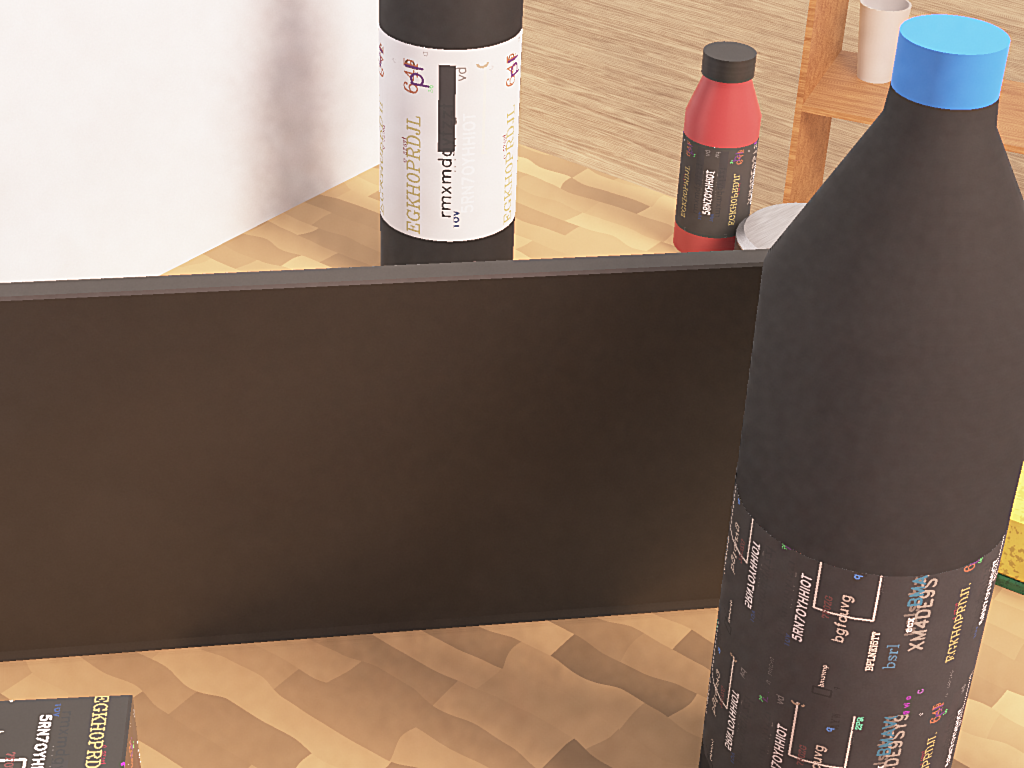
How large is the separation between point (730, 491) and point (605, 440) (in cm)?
6.7

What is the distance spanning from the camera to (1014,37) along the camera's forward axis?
3323mm

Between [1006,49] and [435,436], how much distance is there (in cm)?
25.1

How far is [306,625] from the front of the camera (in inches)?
28.07

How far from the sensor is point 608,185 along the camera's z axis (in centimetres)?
109.2

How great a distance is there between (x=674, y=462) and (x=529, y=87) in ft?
8.013

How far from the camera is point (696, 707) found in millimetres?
695

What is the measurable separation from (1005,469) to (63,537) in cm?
34.1

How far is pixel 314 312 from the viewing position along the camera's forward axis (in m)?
0.566

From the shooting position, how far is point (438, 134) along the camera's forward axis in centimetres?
90.3

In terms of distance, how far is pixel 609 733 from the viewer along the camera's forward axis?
2.233 ft

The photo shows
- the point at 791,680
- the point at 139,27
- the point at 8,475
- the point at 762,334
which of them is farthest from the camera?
the point at 139,27

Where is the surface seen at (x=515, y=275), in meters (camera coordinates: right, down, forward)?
(0.001, -0.036, 0.566)

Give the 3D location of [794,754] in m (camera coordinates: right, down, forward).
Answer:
(0.093, 0.123, 0.570)

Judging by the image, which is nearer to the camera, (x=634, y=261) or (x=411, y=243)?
(x=634, y=261)

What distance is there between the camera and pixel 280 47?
992 millimetres

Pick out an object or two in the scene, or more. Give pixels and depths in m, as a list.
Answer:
- laptop (367, 448): 0.626 m

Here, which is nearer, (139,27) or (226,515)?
(226,515)
